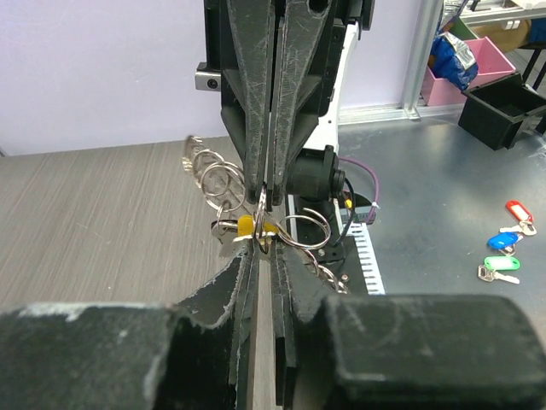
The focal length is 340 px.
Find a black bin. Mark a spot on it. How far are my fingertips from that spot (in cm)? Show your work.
Where the fingertips would meet: at (266, 248), depth ≈ 14.9 cm
Black bin: at (499, 124), depth ≈ 60.9 cm
Forward = object depth - fingertip depth = 60.9 - 14.9 = 46.0 cm
Right of the fingertips ≈ 41.9 cm
Down from the fingertips ≈ -17.0 cm
Distance = sqrt(forward^2 + right^2 + down^2) = sqrt(46.0^2 + 41.9^2 + (-17.0)^2) = 64.5 cm
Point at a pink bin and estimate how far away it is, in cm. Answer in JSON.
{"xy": [438, 91], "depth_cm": 73.2}
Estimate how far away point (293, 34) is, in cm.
13.1
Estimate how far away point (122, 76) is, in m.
0.698
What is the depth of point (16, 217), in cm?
66.0
